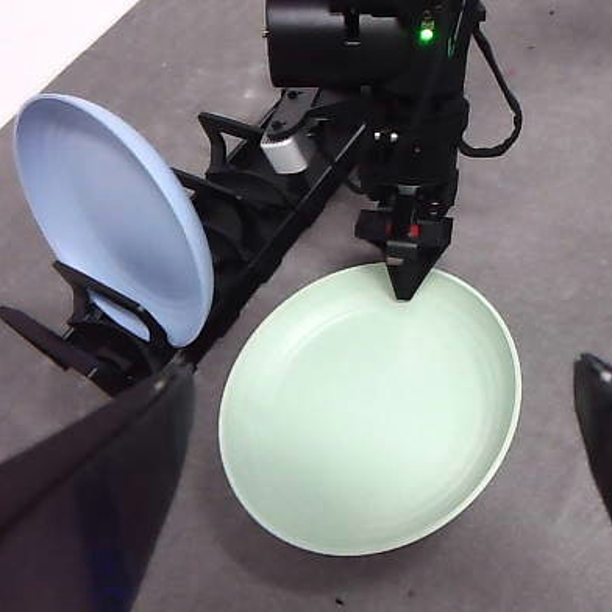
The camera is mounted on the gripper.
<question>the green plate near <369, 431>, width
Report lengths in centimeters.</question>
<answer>Roughly 20cm</answer>
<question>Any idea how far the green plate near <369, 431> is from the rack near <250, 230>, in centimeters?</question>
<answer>Roughly 19cm</answer>
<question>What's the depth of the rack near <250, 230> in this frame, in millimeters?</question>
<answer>Roughly 558mm</answer>
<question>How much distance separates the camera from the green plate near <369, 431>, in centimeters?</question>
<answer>Roughly 46cm</answer>
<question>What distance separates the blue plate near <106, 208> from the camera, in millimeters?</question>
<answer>Roughly 536mm</answer>
